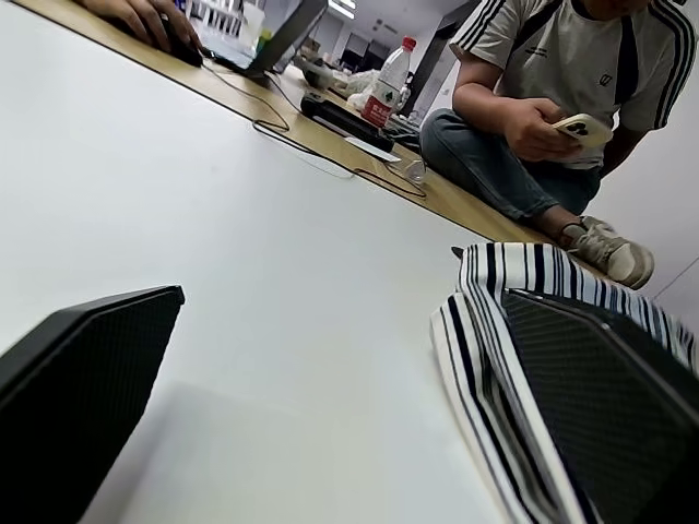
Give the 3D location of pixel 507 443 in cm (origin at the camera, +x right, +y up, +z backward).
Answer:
(6.6, -6.9, -14.0)

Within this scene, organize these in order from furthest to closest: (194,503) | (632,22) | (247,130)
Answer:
(632,22) → (247,130) → (194,503)

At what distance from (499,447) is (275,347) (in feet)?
0.336

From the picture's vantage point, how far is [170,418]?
0.097 m

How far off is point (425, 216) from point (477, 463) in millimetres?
321

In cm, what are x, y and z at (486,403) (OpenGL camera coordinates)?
(6.3, -5.7, -15.3)

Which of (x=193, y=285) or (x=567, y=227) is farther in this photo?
(x=567, y=227)

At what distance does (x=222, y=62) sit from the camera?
62.7 cm

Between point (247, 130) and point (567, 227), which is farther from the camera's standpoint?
point (567, 227)

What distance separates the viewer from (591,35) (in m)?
0.763

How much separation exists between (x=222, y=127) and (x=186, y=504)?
328mm

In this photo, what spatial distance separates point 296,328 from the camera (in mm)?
151

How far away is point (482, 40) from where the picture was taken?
33.78 inches

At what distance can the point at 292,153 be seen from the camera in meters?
0.366

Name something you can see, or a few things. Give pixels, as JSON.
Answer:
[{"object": "wooden desk", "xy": [253, 103]}]

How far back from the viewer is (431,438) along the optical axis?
0.135 m

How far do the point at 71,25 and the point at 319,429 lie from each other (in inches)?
20.14

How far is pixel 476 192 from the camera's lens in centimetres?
84.9
